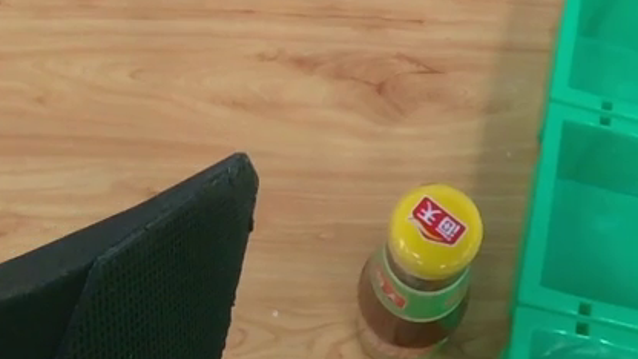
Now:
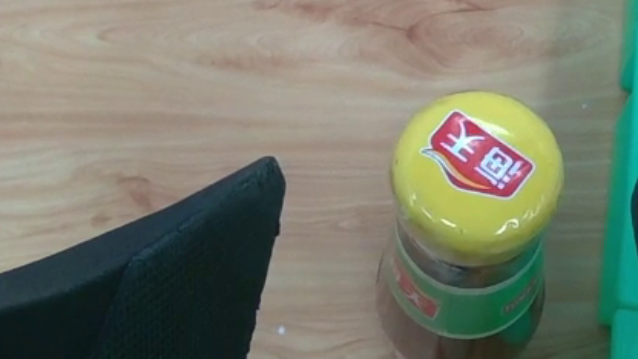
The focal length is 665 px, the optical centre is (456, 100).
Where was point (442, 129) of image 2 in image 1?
[418, 206]
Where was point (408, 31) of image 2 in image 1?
[378, 86]
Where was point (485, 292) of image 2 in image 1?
[434, 294]
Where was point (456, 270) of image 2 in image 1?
[419, 281]
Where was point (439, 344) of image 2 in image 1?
[397, 328]
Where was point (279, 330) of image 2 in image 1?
[274, 313]
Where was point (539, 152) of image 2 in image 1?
[469, 220]
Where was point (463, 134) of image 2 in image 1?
[430, 209]
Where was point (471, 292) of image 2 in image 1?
[426, 293]
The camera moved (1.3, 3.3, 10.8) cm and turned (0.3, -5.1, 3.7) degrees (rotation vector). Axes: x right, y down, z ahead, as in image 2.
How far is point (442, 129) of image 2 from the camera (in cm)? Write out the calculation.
In image 1: (418, 206)
Lens distortion: small
With the camera's turn undone = (418, 206) rotated by (-0.3, 5.1, -3.7) degrees = (484, 210)
Disparity in y = 210 - 129 = 81 px
Pixels from centre = 210 - 100 = 110 px
Depth = (focal length * move down - pixels from centre * move ahead) / disparity = (665 * 3.3 - 110 * 10.8) / 81 = (2194.5 - 1188) / 81 = 1006.5 / 81 = 12.4 cm
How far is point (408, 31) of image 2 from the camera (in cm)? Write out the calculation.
In image 1: (378, 86)
Lens distortion: small
With the camera's turn undone = (378, 86) rotated by (-0.3, 5.1, -3.7) degrees = (437, 93)
Disparity in y = 93 - 31 = 62 px
Pixels from centre = 93 - 100 = -7 px
Depth = (focal length * move down - pixels from centre * move ahead) / disparity = (665 * 3.3 - (-7) * 10.8) / 62 = (2194.5 - (-75.6)) / 62 = 2270.1 / 62 = 36.6 cm
